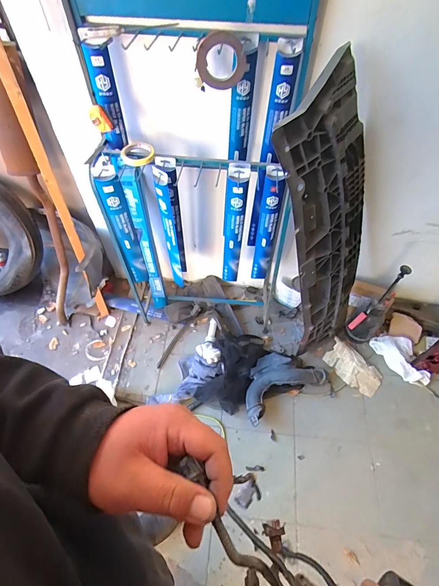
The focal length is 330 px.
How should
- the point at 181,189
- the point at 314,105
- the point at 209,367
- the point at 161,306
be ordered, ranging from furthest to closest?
the point at 161,306, the point at 209,367, the point at 181,189, the point at 314,105

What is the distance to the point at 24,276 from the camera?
1.546 meters

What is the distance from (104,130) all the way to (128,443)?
0.927 m

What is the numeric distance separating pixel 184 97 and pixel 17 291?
1.322 meters

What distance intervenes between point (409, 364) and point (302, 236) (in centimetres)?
89.8

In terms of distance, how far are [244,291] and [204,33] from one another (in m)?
1.124

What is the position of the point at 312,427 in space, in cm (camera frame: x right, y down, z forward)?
(38.5, 55.4, 135.7)

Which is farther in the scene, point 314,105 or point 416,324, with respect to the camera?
point 416,324

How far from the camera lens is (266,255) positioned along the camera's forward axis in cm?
126.5

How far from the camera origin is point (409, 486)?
1253 millimetres

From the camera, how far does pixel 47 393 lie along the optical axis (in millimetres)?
290

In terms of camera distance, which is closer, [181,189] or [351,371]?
[181,189]

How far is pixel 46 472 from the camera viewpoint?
0.260 m

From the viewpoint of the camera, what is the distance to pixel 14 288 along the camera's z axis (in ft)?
5.248

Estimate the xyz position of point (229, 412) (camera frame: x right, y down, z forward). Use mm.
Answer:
(43, 502, 1374)

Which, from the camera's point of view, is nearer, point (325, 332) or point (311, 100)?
point (311, 100)

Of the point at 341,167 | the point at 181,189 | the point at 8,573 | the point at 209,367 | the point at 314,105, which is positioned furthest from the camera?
the point at 209,367

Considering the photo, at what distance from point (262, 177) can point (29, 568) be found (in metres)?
1.005

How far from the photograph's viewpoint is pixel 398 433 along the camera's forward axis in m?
1.360

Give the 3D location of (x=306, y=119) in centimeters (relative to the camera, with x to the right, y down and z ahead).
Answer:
(21.0, -42.0, 79.3)

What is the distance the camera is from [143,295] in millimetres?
1656

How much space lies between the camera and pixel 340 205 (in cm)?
105.3

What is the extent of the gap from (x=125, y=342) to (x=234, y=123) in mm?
1027
